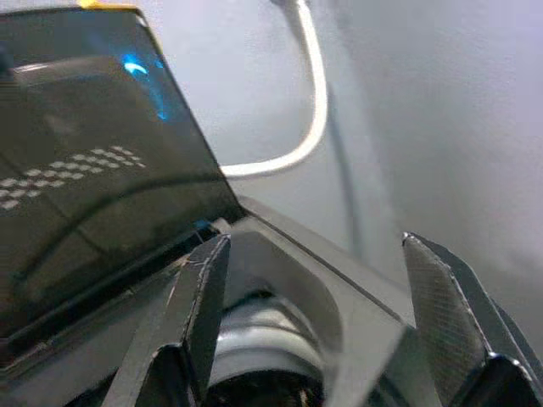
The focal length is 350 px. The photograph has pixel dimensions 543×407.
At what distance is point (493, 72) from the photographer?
46.2 cm

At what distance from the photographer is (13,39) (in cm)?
30.5

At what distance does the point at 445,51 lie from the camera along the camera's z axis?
498mm

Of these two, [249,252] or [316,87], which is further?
[316,87]

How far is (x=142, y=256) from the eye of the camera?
15.94 inches

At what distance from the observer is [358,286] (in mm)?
261

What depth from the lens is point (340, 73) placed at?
625 millimetres

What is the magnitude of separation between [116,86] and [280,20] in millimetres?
290

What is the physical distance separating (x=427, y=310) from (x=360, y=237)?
638 mm

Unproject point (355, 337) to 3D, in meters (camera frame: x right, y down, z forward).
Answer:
(0.057, 0.094, 0.237)

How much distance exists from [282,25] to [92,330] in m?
0.486

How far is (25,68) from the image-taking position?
31.2 cm

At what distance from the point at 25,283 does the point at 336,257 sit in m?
0.315

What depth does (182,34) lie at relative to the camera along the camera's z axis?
0.478m

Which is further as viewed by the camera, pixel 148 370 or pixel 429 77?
pixel 429 77

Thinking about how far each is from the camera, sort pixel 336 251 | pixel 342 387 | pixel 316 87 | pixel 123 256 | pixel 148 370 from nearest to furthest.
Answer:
pixel 148 370, pixel 342 387, pixel 336 251, pixel 123 256, pixel 316 87

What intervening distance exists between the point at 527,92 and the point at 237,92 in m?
0.391

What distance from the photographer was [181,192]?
408 mm

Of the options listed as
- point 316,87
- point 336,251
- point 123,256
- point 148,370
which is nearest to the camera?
point 148,370

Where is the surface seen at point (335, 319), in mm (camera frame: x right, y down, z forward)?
(50, 94, 274)

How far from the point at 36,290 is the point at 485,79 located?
2.011ft

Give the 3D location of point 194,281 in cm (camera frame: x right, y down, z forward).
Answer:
(-1.9, 1.9, 8.3)

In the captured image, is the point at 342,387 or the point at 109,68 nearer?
the point at 342,387
